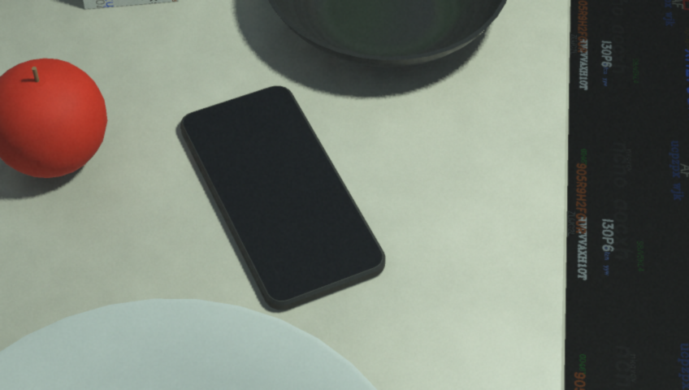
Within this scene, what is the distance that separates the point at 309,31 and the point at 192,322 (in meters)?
0.229

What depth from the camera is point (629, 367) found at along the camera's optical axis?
151.4 centimetres

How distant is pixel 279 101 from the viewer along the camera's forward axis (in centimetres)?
80.2

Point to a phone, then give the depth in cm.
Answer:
(282,197), 75.7 cm

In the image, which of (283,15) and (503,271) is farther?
(283,15)

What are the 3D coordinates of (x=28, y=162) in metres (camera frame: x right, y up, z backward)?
(-0.177, 0.018, -0.736)

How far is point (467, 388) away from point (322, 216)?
0.431ft

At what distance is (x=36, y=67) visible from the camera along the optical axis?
29.13 inches

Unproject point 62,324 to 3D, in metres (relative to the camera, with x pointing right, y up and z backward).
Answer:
(-0.147, -0.068, -0.683)

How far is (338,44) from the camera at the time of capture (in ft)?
2.740

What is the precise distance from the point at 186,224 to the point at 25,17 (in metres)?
0.201

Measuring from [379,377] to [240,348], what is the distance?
76 millimetres

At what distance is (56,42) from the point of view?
83.8 cm

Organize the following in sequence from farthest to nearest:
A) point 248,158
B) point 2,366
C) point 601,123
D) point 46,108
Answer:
1. point 601,123
2. point 248,158
3. point 46,108
4. point 2,366

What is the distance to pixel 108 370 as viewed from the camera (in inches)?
26.84

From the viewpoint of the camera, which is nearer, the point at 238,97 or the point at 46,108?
the point at 46,108

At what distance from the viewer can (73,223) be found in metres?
0.753

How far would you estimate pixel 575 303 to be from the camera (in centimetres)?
156.5
